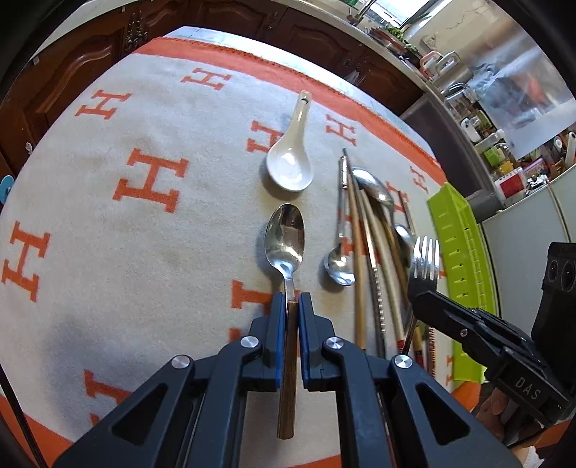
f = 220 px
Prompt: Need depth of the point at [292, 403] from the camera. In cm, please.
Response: 9.0 centimetres

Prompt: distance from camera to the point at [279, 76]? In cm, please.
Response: 24.0 centimetres

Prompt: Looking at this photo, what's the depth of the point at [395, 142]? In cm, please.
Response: 32.6 centimetres

